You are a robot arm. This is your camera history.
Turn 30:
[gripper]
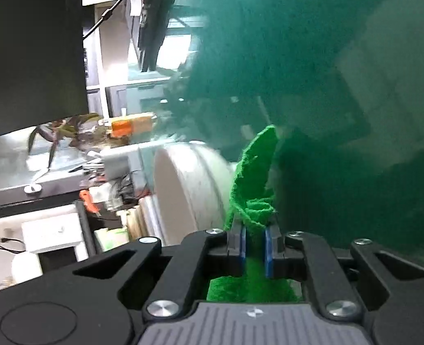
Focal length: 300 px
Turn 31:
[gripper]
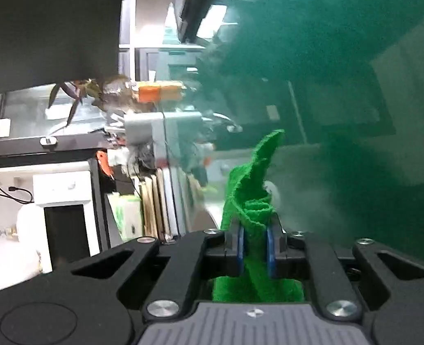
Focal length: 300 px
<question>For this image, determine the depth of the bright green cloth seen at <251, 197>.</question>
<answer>146 mm</answer>
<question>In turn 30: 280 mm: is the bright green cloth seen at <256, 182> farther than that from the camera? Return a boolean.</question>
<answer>False</answer>
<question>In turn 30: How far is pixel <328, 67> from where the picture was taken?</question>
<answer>131 mm</answer>
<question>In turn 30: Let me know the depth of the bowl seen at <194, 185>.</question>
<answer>178 mm</answer>
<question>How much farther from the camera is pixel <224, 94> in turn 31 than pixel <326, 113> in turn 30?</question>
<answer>175 mm</answer>
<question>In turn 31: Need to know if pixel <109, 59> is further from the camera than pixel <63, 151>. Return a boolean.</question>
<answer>False</answer>
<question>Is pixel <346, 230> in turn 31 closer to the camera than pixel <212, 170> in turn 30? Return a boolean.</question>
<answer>True</answer>
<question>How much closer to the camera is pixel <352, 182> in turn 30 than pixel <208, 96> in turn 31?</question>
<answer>234 mm</answer>
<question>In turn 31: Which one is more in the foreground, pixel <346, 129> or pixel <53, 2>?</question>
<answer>Pixel <346, 129></answer>
